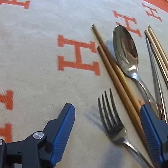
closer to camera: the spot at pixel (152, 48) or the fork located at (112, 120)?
the fork located at (112, 120)

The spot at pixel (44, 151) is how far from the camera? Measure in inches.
~3.0 inches

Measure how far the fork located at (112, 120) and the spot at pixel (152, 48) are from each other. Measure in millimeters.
~141 millimeters

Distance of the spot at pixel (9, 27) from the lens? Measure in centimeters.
~14.2 centimeters

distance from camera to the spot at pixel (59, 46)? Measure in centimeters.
~15.5 centimeters

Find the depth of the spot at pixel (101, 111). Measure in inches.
~5.6 inches

